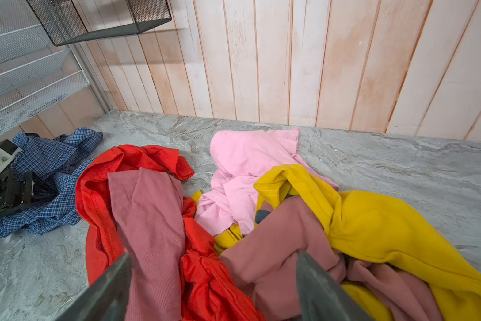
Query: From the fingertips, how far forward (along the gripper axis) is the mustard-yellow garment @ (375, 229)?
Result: The along-axis distance from the fingertips to the mustard-yellow garment @ (375, 229) works out to 97 mm.
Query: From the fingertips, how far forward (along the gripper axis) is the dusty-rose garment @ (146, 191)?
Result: The along-axis distance from the fingertips to the dusty-rose garment @ (146, 191) works out to 210 mm.
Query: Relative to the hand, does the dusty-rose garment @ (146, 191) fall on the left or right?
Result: Measured against the claw, the dusty-rose garment @ (146, 191) lies left.
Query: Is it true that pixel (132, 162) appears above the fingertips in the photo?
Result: Yes.
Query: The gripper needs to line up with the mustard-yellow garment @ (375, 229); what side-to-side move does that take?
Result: To line the gripper up with the mustard-yellow garment @ (375, 229), it needs to move 177 mm right.
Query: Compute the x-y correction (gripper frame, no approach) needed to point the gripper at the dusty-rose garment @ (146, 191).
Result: The sideways and vertical offset from the gripper's axis to the dusty-rose garment @ (146, 191) is 107 mm left and 126 mm down.
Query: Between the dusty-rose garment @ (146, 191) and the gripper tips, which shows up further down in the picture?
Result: In the picture, the gripper tips appear further down.
